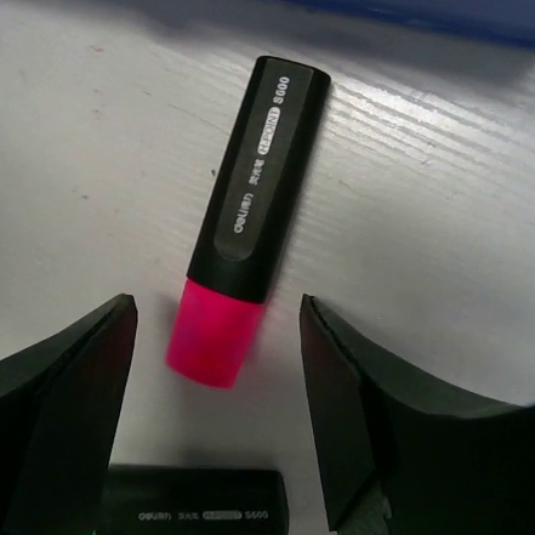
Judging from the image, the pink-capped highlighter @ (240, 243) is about 10 centimetres long.
